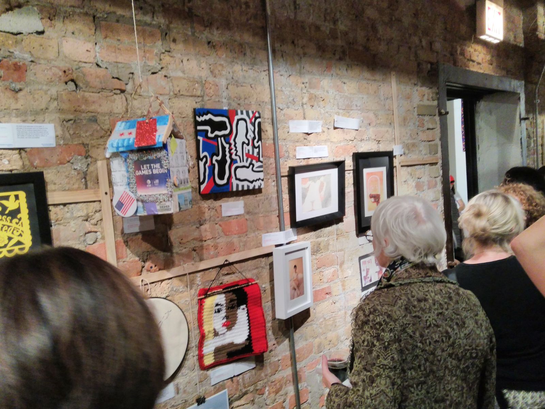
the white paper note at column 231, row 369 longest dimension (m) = 0.19
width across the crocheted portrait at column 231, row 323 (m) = 0.27
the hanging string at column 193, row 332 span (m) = 0.45
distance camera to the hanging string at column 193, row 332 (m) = 1.91
